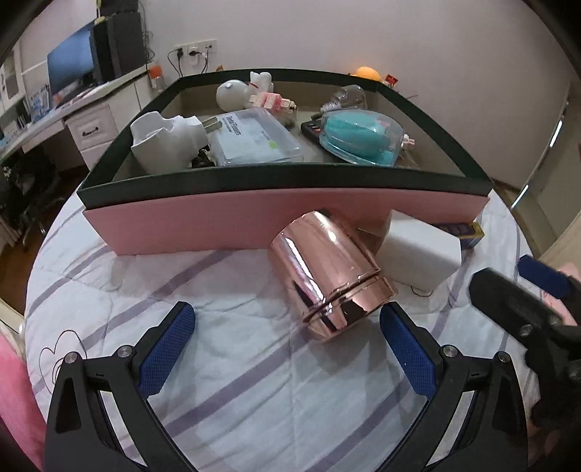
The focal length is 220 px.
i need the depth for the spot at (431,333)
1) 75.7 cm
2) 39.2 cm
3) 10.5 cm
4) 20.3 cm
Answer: 3)
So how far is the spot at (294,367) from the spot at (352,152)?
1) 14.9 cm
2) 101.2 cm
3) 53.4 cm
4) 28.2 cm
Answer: 1)
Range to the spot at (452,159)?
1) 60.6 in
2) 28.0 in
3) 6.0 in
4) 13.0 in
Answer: 3)
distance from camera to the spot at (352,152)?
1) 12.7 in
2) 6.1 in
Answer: 2)
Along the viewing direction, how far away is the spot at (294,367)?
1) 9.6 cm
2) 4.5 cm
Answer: 1)
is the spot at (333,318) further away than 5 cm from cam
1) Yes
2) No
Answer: 1)
